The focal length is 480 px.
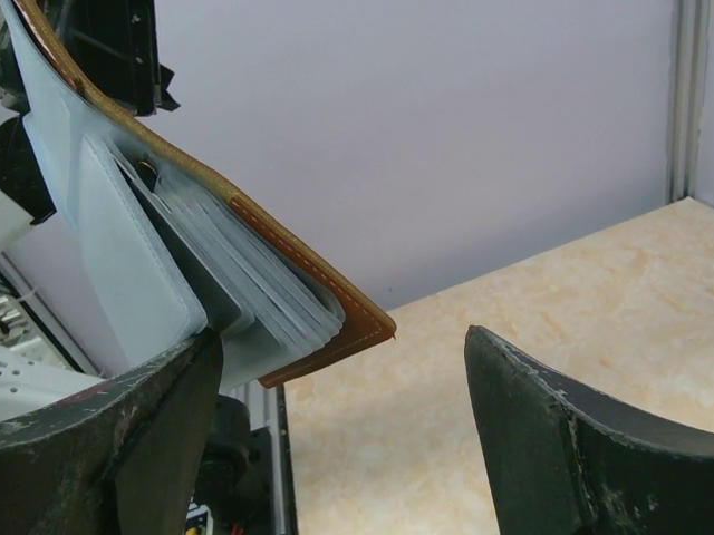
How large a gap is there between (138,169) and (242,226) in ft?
0.111

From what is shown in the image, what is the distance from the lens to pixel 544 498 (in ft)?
0.289

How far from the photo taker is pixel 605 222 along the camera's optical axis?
81.9 centimetres

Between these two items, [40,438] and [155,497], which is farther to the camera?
[155,497]

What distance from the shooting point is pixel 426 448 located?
1.784ft

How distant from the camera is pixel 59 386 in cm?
42.4

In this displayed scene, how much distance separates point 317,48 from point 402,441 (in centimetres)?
49.6

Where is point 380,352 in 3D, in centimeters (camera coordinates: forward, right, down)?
(69.7, 3.4, 12.3)

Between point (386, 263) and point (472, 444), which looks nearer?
point (472, 444)

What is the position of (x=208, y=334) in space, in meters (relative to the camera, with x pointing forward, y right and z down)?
(0.134, -0.042, 0.019)

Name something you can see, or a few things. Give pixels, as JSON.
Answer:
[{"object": "clear pockets", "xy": [262, 289]}]

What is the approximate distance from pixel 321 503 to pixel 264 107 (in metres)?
0.491

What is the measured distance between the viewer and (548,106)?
70.4cm

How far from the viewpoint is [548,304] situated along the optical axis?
67.3 cm

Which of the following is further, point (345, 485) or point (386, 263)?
point (386, 263)

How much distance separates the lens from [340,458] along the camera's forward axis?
1.864ft

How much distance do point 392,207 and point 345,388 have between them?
278 millimetres

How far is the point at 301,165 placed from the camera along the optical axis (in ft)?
2.244
